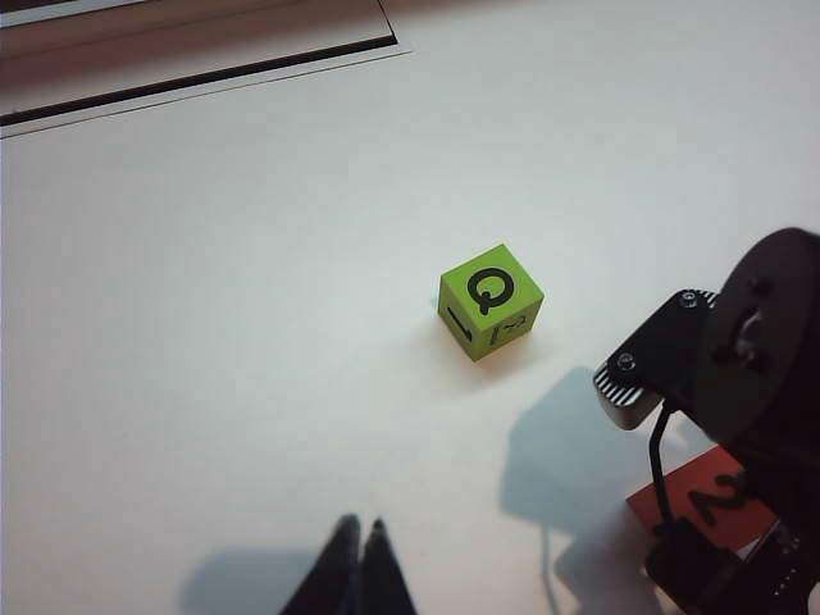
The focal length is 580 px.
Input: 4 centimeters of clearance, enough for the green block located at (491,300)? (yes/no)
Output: no
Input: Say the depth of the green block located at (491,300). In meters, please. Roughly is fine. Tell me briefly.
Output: The green block located at (491,300) sits 0.39 meters from the camera.
